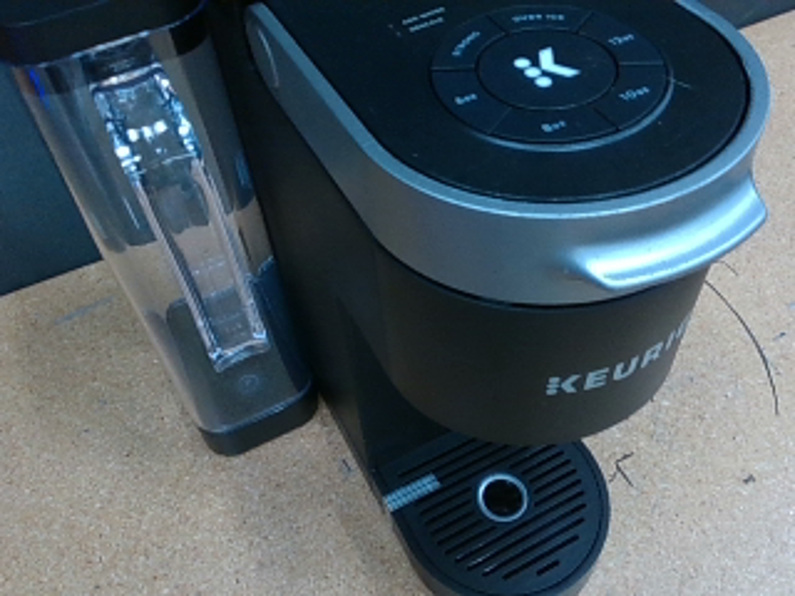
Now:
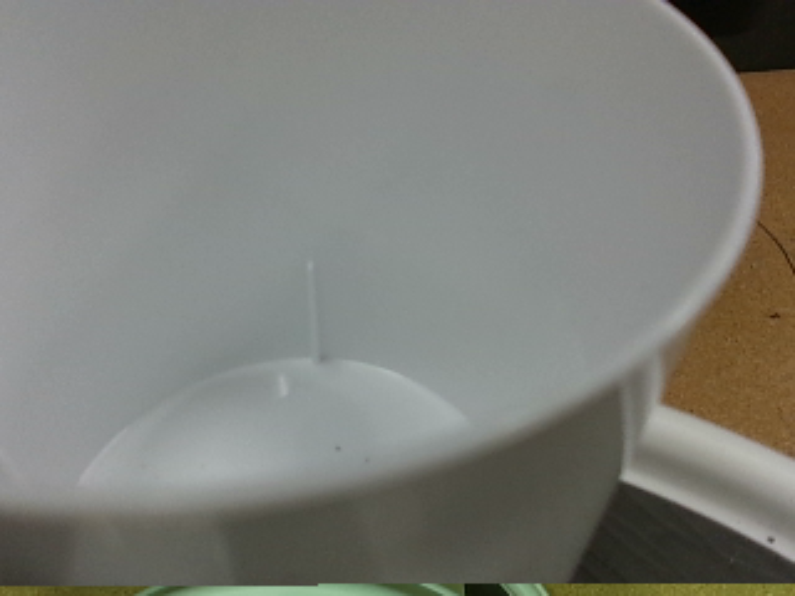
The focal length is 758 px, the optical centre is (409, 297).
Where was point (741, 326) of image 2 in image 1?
[710, 506]
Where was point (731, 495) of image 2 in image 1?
out of view
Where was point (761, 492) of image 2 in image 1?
out of view
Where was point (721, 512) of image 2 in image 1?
out of view
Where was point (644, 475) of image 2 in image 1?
out of view
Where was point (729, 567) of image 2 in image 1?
out of view
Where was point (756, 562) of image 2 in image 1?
out of view
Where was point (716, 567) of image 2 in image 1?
out of view
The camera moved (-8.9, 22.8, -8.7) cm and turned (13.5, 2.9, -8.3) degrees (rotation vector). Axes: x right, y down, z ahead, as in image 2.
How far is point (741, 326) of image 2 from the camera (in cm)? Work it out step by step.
Match in image 1: (710, 506)
Lens distortion: small
Without the rotation = (710, 506) rotated by (-13.5, -2.9, 8.3) degrees = (646, 753)
Shift in y = 753 - 326 = 427 px
Pixels from centre = 753 - 297 = 456 px
Depth = (focal length × move down - pixels from centre × move ahead) / shift = (758 × 22.8 - 456 × (-8.7)) / 427 = (17282.4 - (-3967.2)) / 427 = 21249.6 / 427 = 49.8 cm
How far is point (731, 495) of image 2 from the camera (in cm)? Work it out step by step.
Match in image 1: out of view, so can't triangulate
Estimated depth ≈ 15.2 cm
